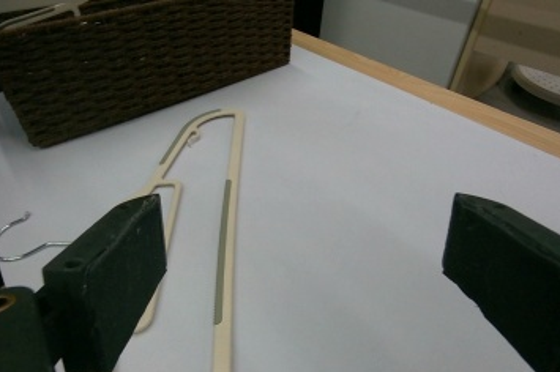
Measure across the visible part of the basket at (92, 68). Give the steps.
Actual size ≈ 36.2 cm
Edges: (0, 84), (288, 39)
Apparent size = √((288 − 0)² + (84 − 39)²) = 291 px
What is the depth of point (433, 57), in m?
1.428
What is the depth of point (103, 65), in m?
0.371
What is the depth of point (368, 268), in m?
0.270
